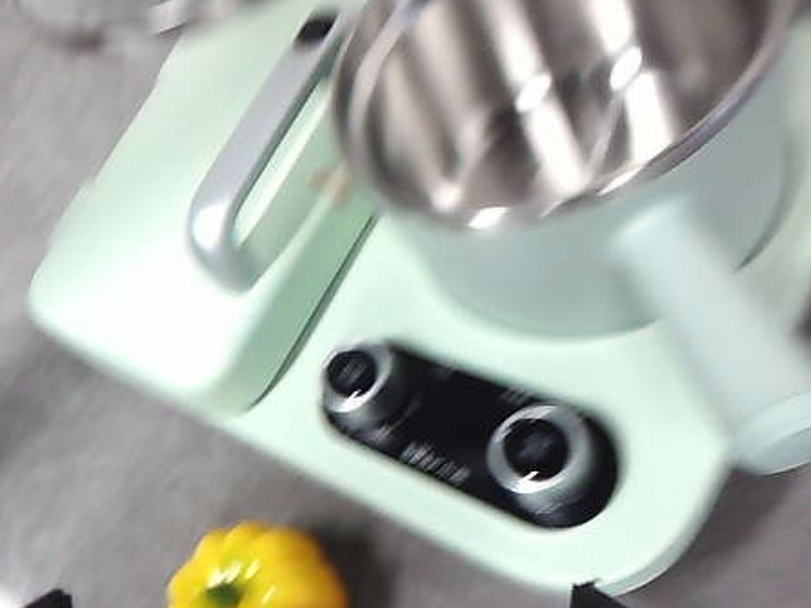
To pick up the knob @ 542,456, how wide is it across? 3.6 cm
the depth at the knob @ 542,456? 28.9 cm
